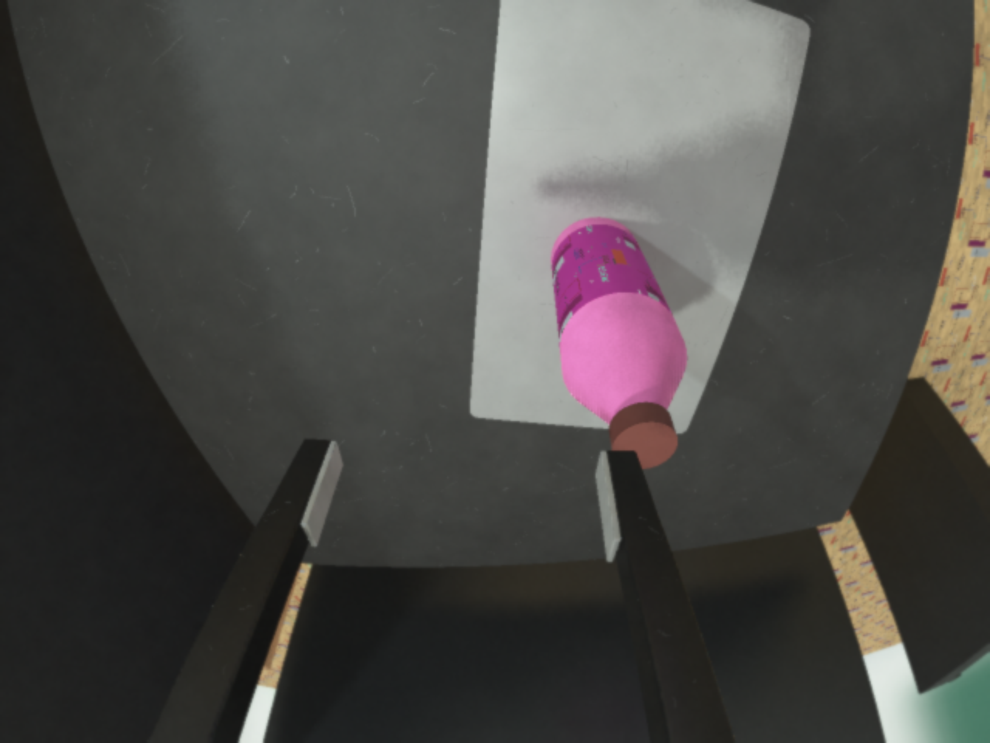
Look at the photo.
Question: gripper has to go left to reach the bottle? Answer yes or no.
Answer: No

Question: Report the distance the bottle lies ahead of the fingertips along the gripper's heading. In inches, please.
Answer: Around 4.2 inches

Question: Compared with the jaws, is the spot at 560,92 on the left or the right?
Answer: Right

Question: which way to nudge the arm for the spot at 902,82, left or right
Answer: Right

Question: Approach-axis distance from fingertips to the spot at 560,92, please. In inches, please.
Answer: Around 9.9 inches

